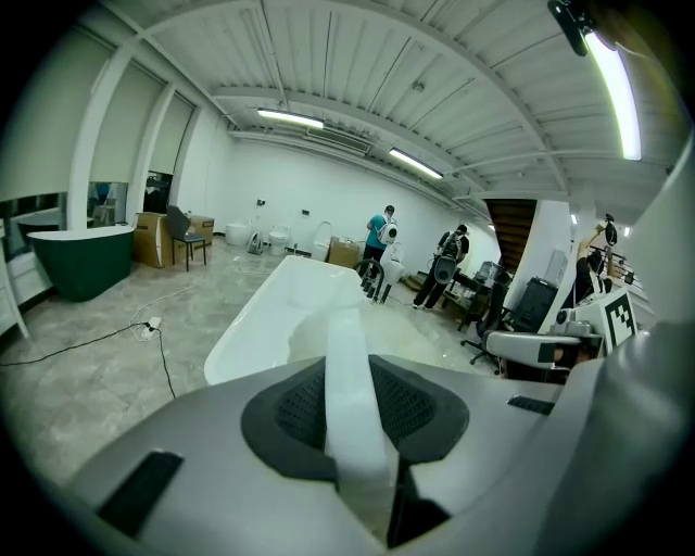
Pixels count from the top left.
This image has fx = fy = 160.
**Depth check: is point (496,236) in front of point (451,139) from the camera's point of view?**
Nope.

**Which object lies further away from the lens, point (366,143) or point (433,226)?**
Point (433,226).

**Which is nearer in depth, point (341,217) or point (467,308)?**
Point (467,308).

